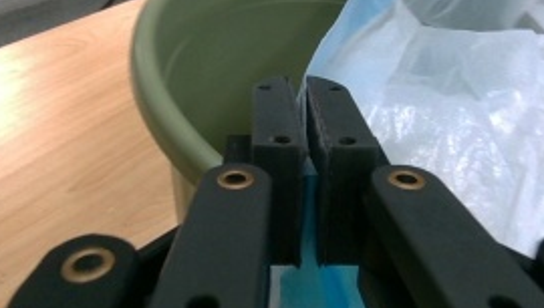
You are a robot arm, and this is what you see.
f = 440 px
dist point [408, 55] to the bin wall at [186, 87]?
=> Approx. 116mm.
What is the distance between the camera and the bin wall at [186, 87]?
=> Approx. 228mm.
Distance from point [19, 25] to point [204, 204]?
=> Approx. 1780mm.
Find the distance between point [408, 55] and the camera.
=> Approx. 164mm.
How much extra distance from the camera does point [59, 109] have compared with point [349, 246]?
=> Approx. 315mm.
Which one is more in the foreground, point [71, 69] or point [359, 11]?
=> Point [359, 11].
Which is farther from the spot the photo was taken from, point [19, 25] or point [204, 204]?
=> Point [19, 25].
